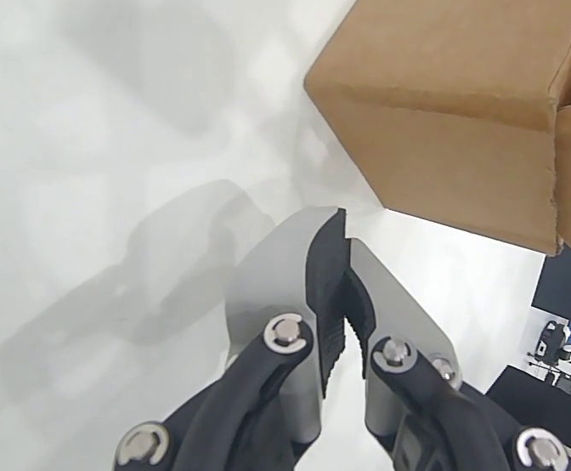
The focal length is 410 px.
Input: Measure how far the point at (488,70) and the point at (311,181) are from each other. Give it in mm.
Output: Somewhere around 73 mm.
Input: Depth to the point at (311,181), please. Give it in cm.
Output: It's roughly 15.5 cm from the lens.
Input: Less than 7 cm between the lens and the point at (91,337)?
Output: No.
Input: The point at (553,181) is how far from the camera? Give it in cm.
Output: Depth: 10.6 cm.
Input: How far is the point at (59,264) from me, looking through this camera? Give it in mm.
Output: Roughly 101 mm from the viewpoint.
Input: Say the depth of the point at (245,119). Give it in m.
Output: About 0.126 m from the camera.
